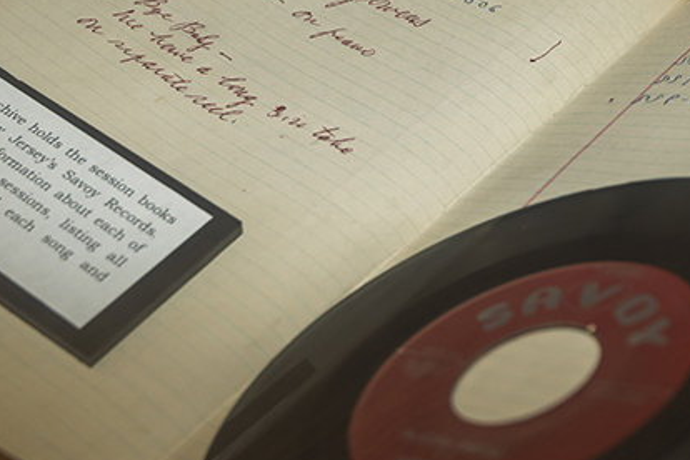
Q1. The record center hole at pixel [525, 375], length end to end in millimeters? Just the number.
A1. 38

Q2. How far apart are the printed placard at pixel [12, 189] and the red record label at pixel [555, 435] in real space, point to point in millimeters? Just the number.
A2. 175

Q3. closest to cam between the printed placard at pixel [12, 189] and the red record label at pixel [555, 435]?
A3. red record label

